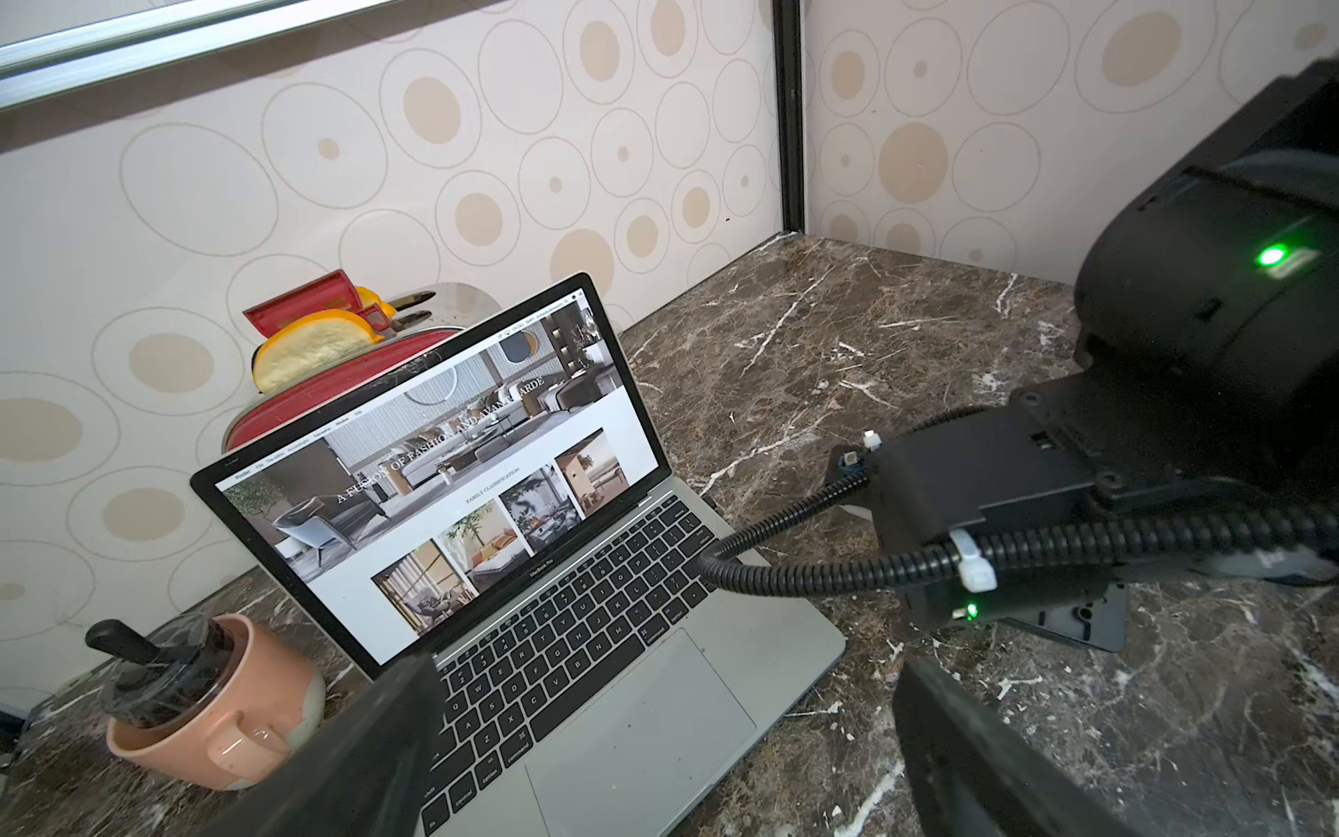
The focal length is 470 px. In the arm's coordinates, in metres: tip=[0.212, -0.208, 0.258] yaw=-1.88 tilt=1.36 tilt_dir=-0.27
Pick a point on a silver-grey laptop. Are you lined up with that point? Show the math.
Silver-grey laptop: pixel (579, 653)
Going straight down, the gripper lands: below the picture
Offset right in the picture ≈ -0.117 m
Offset up in the picture ≈ 0.133 m
Picture right, in the arm's axes = (cos(yaw), sin(yaw)) = (cos(-1.88), sin(-1.88)) = (-0.304, -0.953)
Picture up, in the arm's axes = (-sin(yaw), cos(yaw)) = (0.953, -0.304)
Move = offset right × picture right + offset up × picture up = -0.117 × (-0.304, -0.953) + 0.133 × (0.953, -0.304) = (0.162, 0.071) m
New position = tip + move = (0.212, -0.208) + (0.162, 0.071) = (0.374, -0.137) m
Length of the move = √(0.162² + 0.071²) = 0.177 m
Lined up (within 0.02 m)? 0.177 ≥ 0.02, so no
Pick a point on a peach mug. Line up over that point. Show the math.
Peach mug: pixel (217, 717)
Going straight down, the gripper lands: below the picture
Offset right in the picture ≈ -0.327 m
Offset up in the picture ≈ 0.079 m
Picture right, in the arm's axes = (cos(yaw), sin(yaw)) = (cos(-1.88), sin(-1.88)) = (-0.304, -0.953)
Picture up, in the arm's axes = (-sin(yaw), cos(yaw)) = (0.953, -0.304)
Move = offset right × picture right + offset up × picture up = -0.327 × (-0.304, -0.953) + 0.079 × (0.953, -0.304) = (0.175, 0.288) m
New position = tip + move = (0.212, -0.208) + (0.175, 0.288) = (0.387, 0.080) m
Length of the move = √(0.175² + 0.288²) = 0.337 m
Lined up before the move (within 0.02 m)? 0.337 ≥ 0.02, so no
